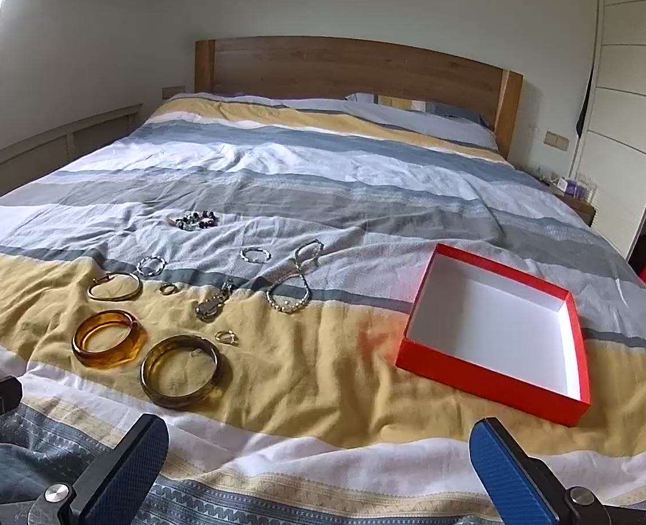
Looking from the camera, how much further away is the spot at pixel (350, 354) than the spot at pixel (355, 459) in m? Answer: 0.099
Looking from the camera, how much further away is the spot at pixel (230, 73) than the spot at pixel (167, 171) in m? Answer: 1.038
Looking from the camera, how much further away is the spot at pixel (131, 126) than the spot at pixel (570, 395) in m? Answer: 1.724
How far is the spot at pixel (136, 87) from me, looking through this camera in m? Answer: 1.935
